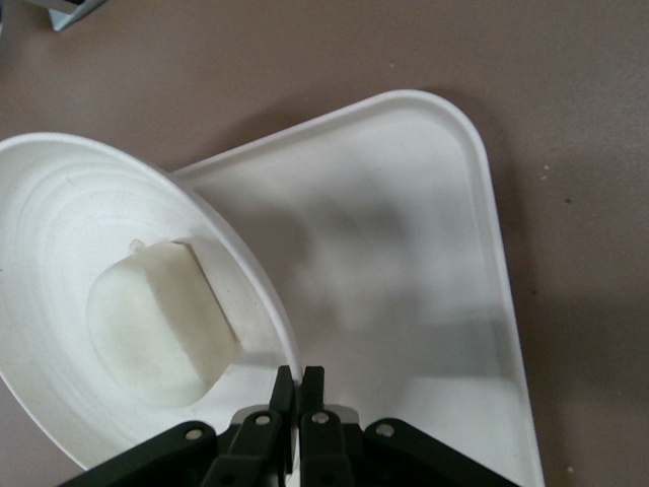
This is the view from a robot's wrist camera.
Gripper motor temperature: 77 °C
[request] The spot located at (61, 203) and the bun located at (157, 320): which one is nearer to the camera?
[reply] bun
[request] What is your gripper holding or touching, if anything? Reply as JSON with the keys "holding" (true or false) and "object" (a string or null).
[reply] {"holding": true, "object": "rim of a white bowl"}
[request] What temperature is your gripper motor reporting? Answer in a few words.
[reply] 77 °C
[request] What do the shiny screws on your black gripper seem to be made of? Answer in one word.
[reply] Metal
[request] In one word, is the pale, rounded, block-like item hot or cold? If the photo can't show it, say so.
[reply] Unknown
